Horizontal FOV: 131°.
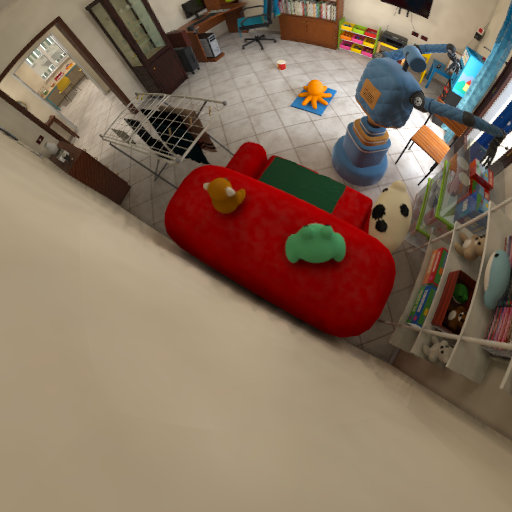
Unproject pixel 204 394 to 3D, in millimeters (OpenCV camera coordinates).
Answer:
(-42, 112, 154)

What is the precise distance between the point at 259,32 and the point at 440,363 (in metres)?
5.444

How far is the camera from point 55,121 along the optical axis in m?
2.497

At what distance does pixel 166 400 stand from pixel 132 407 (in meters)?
0.029

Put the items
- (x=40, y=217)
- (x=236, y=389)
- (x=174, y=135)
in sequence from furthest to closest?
(x=174, y=135) > (x=40, y=217) > (x=236, y=389)

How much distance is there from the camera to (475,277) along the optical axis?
0.932 metres

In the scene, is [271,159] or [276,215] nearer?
[276,215]

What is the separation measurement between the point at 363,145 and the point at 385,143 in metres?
0.222

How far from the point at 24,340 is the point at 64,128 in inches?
207.04

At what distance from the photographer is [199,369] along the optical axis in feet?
0.625

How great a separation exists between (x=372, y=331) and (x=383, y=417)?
5.463 ft

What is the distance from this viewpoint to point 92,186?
6.166ft

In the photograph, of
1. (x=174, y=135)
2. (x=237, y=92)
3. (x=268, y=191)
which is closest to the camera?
(x=268, y=191)

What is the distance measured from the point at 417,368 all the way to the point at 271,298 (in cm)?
123.0

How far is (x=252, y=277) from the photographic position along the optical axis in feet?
3.373

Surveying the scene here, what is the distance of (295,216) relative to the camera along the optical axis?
1.004m

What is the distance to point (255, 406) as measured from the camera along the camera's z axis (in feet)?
0.566

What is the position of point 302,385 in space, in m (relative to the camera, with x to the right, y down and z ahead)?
(0.067, 0.187, 0.281)

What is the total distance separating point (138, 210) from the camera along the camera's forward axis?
7.563 ft

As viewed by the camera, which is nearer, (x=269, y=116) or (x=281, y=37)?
(x=269, y=116)

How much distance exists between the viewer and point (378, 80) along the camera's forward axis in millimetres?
948

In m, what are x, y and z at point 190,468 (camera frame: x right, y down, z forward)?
(-0.034, 0.109, 0.074)
